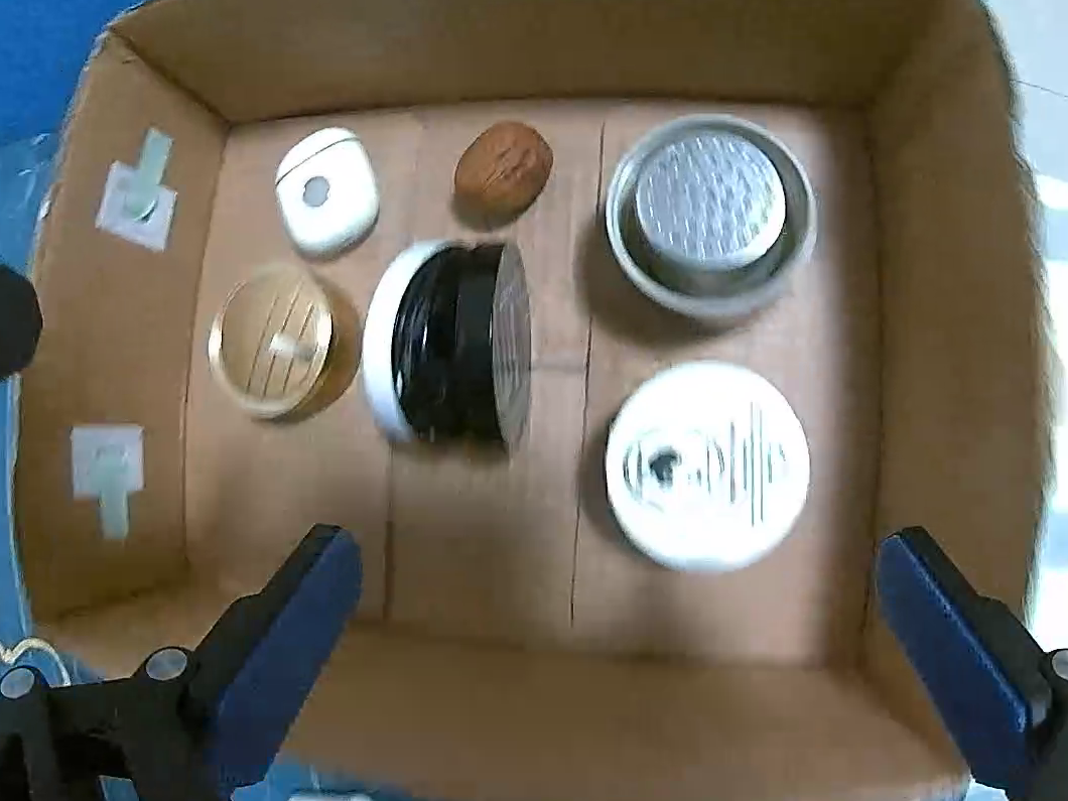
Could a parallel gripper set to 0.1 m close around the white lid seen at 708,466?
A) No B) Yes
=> B
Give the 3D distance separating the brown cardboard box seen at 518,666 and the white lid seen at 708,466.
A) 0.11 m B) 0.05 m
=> A
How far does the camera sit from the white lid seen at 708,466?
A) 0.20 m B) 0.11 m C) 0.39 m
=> A
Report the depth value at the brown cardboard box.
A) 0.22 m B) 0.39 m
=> A
